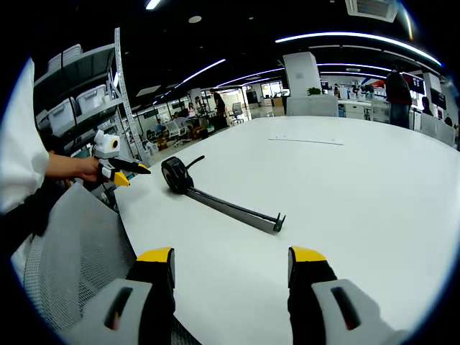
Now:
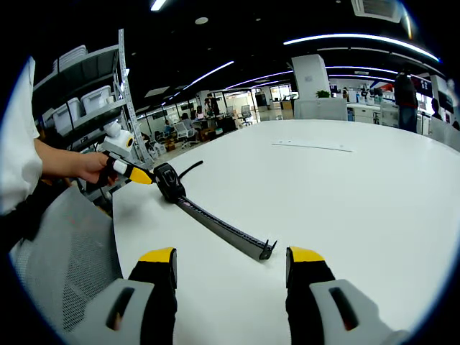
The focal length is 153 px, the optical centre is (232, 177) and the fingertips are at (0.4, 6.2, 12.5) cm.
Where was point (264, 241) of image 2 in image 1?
[275, 217]
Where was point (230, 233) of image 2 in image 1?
[244, 214]
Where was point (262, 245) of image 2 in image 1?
[273, 221]
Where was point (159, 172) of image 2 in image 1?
[168, 165]
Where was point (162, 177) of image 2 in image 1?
[171, 169]
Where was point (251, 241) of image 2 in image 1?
[263, 219]
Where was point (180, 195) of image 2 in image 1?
[188, 186]
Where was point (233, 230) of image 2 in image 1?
[247, 212]
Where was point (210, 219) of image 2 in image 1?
[224, 205]
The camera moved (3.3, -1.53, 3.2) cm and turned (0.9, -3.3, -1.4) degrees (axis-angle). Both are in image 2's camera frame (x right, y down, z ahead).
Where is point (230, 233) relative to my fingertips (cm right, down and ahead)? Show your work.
Match in image 1: (244, 214)
Lens distortion: small
Corrected for the turn = (244, 214) rotated by (-0.9, 3.3, 1.4) degrees = (252, 217)
Disparity in x = 252 − 230 = 22 px
Pixels from centre = 252 − 232 = 20 px
Depth = (focal length × move right − pixels from centre × move ahead) / disparity = (153 × 3.3 − 20 × 3.2) / 22 = (504.9 − 64) / 22 = 440.9 / 22 = 20.0 cm
Right of the camera ≈ -0.3 cm
Down from the camera ≈ 7.6 cm
From the fingertips = (right, down, depth) − fingertips = (-0.3, 7.6, 20.0) − (0.4, 6.2, 12.5) = (-0.7, 1.4, 7.5) cm
Would closing now pinch that exact spot? no
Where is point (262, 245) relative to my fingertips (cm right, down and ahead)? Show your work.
Match in image 1: (273, 221)
Lens distortion: small
Corrected for the turn = (273, 221) rotated by (-0.9, 3.3, 1.4) degrees = (282, 226)
Disparity in x = 282 − 262 = 20 px
Pixels from centre = 282 − 232 = 50 px
Depth = (focal length × move right − pixels from centre × move ahead) / disparity = (153 × 3.3 − 50 × 3.2) / 20 = (504.9 − 160) / 20 = 344.9 / 20 = 17.2 cm
Right of the camera ≈ 3.7 cm
Down from the camera ≈ 8.3 cm
From the fingertips = (right, down, depth) − fingertips = (3.7, 8.3, 17.2) − (0.4, 6.2, 12.5) = (3.3, 2.1, 4.7) cm
Would closing now pinch that exact spot? no
